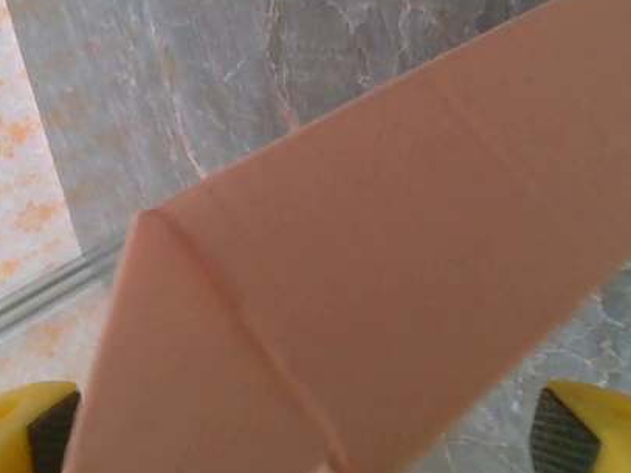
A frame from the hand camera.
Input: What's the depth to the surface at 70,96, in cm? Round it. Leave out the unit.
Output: 46
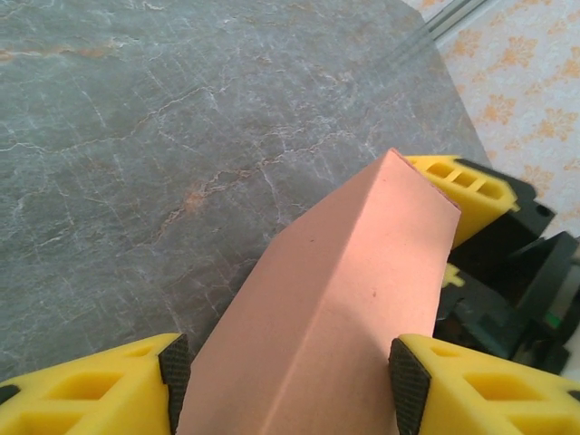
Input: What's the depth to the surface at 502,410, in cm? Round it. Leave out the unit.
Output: 6
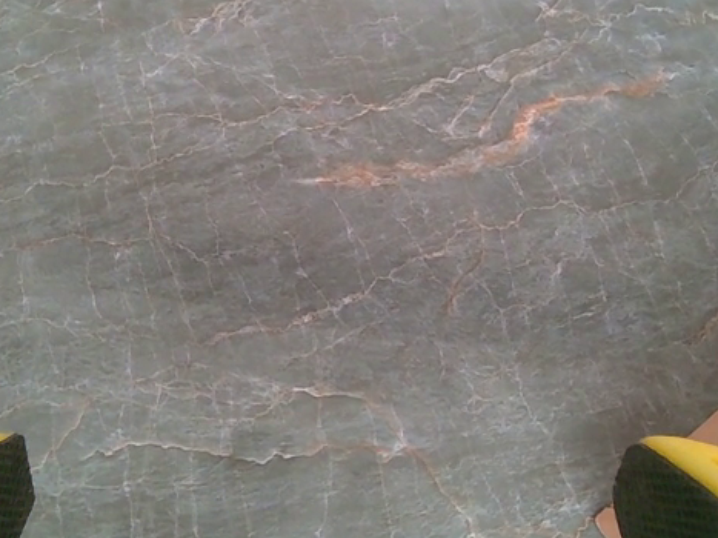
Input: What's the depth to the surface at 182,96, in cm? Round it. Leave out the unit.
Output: 23
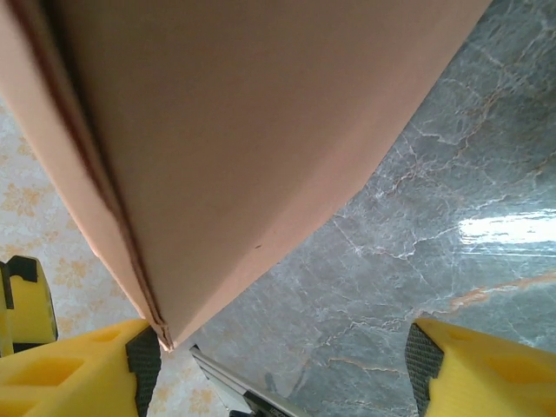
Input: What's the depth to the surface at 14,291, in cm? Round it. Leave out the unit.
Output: 22
